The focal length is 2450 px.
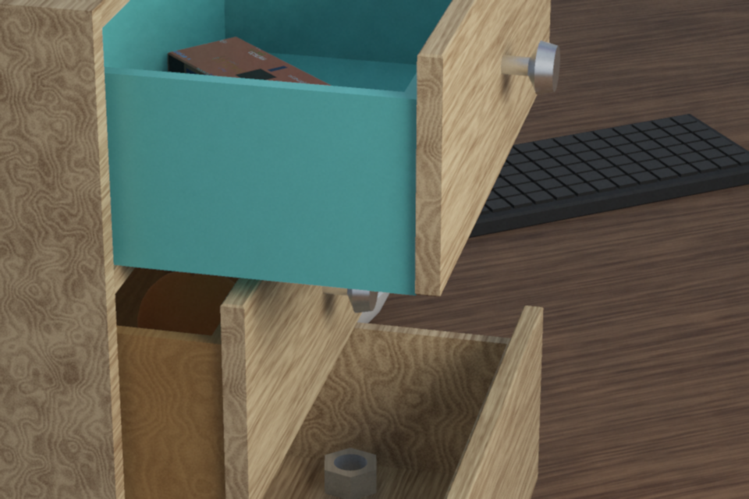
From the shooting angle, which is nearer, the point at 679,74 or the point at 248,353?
the point at 248,353

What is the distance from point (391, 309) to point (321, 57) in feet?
1.26

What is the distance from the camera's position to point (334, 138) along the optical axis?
1.13 metres

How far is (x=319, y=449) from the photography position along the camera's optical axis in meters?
1.55

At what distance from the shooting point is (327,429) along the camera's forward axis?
1.55 meters

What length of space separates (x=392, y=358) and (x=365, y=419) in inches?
1.92

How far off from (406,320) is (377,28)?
39.0 centimetres

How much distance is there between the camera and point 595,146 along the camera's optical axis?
2.03 m

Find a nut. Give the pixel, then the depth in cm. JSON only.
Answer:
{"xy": [350, 474], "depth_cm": 150.5}

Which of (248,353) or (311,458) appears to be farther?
(311,458)

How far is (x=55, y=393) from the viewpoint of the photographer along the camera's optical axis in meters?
1.20

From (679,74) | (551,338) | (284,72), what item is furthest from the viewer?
(679,74)

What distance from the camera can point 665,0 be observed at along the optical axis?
2424 millimetres

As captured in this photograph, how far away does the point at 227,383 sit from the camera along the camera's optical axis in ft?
3.92

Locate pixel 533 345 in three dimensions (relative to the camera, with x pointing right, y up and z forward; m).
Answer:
(0.095, -0.057, 1.460)

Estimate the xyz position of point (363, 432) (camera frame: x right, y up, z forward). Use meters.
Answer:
(-0.007, -0.115, 1.541)

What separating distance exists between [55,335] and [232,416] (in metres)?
0.10

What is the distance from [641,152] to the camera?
201.9 cm
